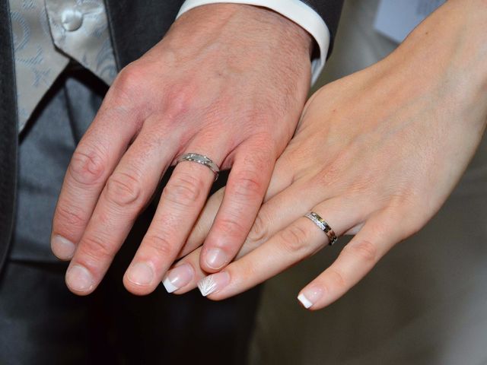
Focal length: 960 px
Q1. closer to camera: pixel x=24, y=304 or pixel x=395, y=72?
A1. pixel x=395, y=72

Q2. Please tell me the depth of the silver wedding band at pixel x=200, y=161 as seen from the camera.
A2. 499 mm

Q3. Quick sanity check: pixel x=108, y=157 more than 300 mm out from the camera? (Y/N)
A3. Y

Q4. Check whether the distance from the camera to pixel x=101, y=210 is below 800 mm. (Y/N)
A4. Y

